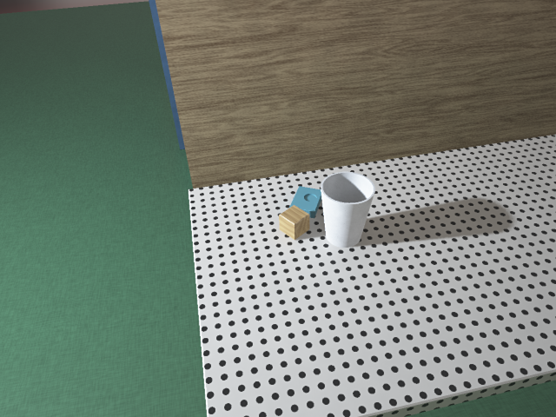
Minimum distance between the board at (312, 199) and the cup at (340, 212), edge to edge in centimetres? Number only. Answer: 3.4
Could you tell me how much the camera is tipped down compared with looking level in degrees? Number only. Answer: 40
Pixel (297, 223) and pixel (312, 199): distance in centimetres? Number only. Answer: 10.1
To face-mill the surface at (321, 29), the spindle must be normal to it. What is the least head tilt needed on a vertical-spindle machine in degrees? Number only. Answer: 90
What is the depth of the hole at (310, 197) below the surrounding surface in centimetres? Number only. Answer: 0.3
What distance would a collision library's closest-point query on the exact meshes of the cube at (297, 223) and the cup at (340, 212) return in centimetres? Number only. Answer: 2.6
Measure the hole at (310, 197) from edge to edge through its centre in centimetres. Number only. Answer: 2.4
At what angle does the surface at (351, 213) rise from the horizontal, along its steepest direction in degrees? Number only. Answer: 83
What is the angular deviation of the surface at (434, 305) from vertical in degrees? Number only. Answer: 90
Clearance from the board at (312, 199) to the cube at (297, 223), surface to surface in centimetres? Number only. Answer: 1.5
